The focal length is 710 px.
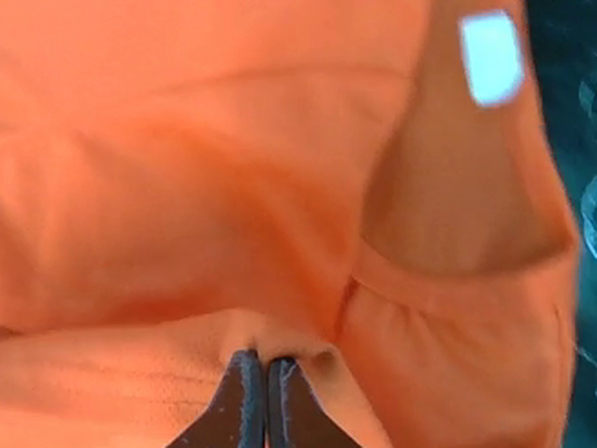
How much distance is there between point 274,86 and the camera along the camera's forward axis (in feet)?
0.830

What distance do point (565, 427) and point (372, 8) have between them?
15.9cm

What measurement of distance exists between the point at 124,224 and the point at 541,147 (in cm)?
15.1

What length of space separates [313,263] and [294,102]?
5.7 cm

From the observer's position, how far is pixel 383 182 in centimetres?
24.8

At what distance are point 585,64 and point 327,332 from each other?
0.401 feet

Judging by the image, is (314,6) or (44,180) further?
(44,180)

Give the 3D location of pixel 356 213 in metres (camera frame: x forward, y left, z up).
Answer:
(0.251, -0.020, 0.004)

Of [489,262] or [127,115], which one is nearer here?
[489,262]

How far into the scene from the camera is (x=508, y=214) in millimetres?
239

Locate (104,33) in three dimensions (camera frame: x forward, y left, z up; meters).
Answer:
(0.263, 0.071, 0.070)

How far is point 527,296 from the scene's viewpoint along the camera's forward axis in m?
0.235

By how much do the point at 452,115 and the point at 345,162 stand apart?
0.039 metres

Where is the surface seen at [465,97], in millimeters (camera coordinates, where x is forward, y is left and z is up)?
(240, -55, 42)

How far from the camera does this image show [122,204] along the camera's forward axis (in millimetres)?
270

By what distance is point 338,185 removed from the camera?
25.1 cm

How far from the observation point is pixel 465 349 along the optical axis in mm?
240

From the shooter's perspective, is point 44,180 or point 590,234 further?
point 44,180

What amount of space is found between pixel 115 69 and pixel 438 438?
0.575 feet

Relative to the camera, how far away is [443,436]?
240mm

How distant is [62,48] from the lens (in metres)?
0.267
